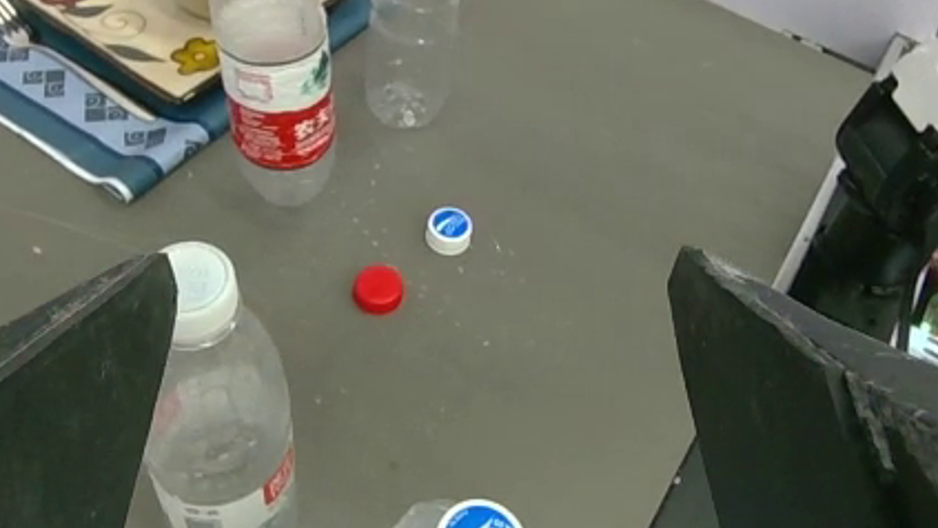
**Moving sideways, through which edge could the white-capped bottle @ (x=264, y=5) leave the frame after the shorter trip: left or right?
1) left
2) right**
1)

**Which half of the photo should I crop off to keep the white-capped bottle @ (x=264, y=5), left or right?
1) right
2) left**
1)

